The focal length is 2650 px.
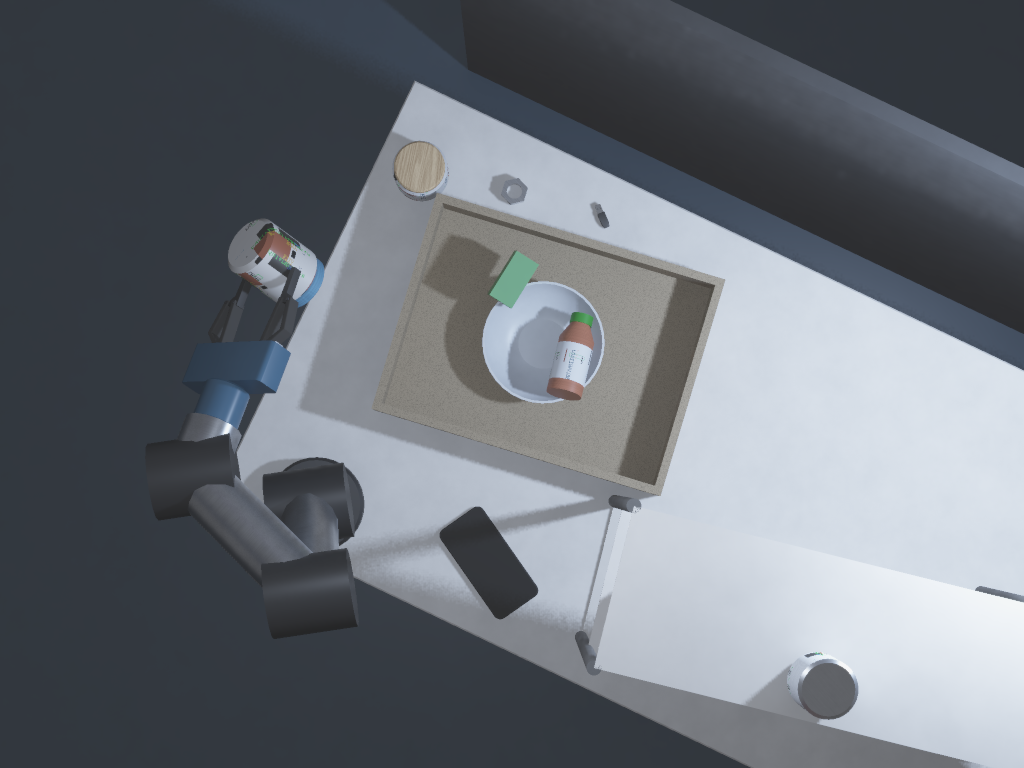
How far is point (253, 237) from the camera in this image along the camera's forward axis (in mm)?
3391

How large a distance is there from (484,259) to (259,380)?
17.02 inches

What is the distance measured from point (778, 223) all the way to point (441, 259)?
39.82 inches

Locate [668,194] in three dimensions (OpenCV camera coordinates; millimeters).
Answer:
(262, -317, 4442)

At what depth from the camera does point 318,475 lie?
3400mm

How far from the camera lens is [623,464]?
3.582 m

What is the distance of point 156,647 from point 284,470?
966 mm

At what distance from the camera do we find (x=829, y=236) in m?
4.379

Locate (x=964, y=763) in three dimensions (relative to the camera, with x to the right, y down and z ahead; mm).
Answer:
(609, 511, 3570)

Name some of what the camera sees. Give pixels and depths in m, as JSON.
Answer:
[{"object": "bowl", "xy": [535, 338], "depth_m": 3.584}, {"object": "phone", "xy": [488, 562], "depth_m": 3.572}]

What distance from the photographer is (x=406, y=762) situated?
440.9cm

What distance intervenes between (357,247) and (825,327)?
64.3cm

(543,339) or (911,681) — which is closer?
(911,681)

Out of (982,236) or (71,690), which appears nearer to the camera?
(982,236)

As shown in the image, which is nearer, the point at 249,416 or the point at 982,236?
the point at 982,236

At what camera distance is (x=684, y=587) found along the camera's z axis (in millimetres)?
3001

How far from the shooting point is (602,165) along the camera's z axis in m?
4.444

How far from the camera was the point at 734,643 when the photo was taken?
9.839 feet
